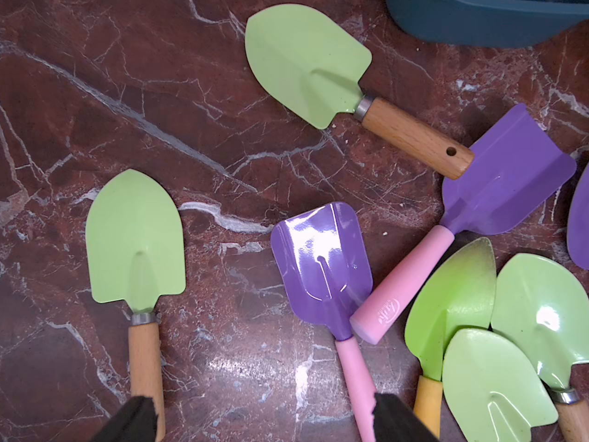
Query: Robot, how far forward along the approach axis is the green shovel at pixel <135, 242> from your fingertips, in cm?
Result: Roughly 15.6cm
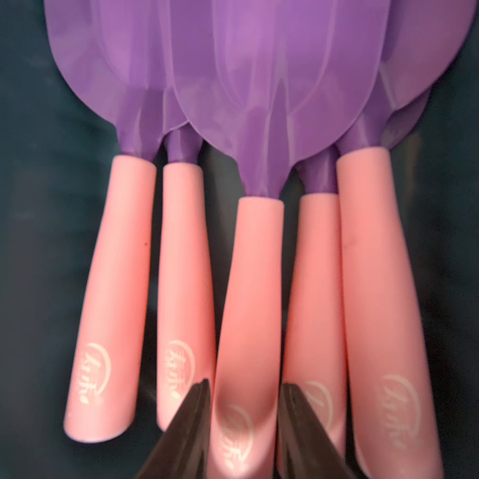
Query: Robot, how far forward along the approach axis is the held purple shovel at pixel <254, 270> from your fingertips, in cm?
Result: Roughly 1.7cm
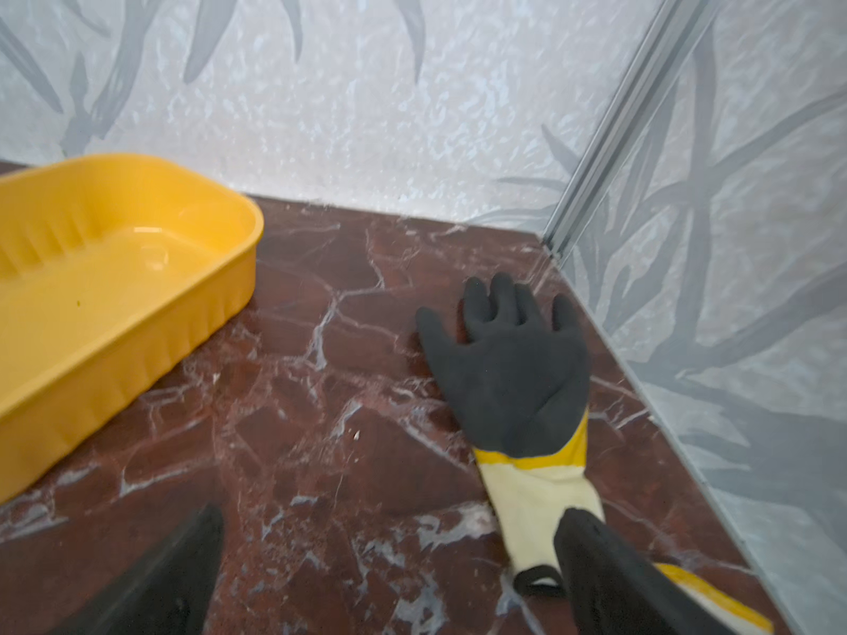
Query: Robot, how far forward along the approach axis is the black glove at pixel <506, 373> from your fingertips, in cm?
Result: Roughly 15.4cm
